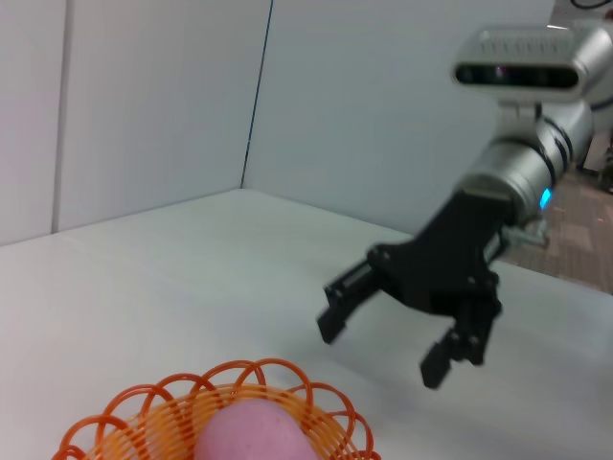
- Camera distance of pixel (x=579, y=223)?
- 359 centimetres
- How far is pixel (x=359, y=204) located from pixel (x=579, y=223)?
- 316 centimetres
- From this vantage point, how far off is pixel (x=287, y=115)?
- 87 centimetres
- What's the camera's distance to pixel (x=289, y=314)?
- 52 centimetres
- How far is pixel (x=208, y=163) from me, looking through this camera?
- 80 centimetres
